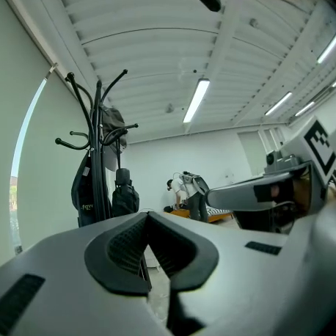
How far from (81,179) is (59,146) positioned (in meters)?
0.952

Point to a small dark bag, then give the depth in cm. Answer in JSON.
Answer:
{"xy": [126, 199], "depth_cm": 26.2}

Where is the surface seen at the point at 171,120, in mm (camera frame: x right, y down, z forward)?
(114, -1286, 2832)

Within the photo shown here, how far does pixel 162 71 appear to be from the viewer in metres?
1.394

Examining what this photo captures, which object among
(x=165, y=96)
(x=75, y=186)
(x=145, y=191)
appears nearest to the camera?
(x=75, y=186)

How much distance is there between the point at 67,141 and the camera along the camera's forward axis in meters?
0.891

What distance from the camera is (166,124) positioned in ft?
9.824

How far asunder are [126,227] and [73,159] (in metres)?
1.414

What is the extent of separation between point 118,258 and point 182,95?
2.532 m

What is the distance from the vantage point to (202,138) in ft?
11.805

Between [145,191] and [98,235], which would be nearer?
[98,235]

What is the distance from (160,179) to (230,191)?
3107 mm

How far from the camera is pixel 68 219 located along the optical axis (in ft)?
2.492

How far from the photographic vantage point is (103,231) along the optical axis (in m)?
0.065

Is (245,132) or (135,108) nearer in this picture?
(135,108)

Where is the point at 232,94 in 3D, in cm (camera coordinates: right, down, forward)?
(161.6, -171.2, 225.5)

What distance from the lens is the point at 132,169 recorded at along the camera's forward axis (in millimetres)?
3151

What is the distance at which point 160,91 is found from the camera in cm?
179.2
